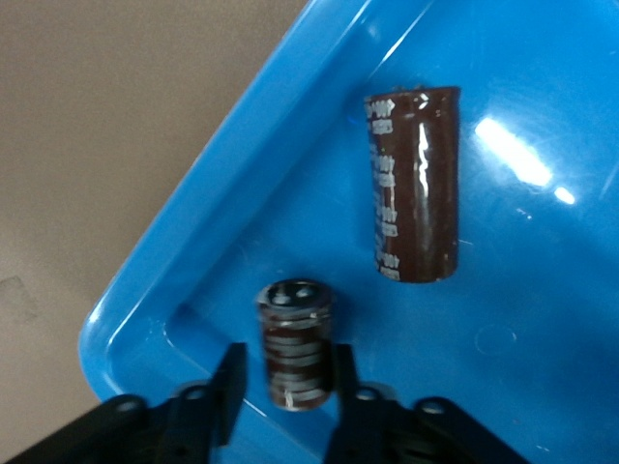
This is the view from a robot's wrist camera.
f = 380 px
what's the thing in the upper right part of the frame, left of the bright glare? It's a brown cylindrical electrolytic capacitor with pale printing on its side.
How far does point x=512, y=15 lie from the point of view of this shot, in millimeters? 118 mm
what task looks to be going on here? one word Grasping
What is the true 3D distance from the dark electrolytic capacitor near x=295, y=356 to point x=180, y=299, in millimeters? 65 mm
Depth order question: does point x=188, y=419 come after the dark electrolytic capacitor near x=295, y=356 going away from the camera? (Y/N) N
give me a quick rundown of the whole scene A shiny blue tray sits on a plain brownish surface, with two dark brown cylindrical capacitors in it. A black two-fingered gripper reaches in from the bottom, with its fingers on either side of the smaller capacitor. Bright light reflects off the tray on the right.
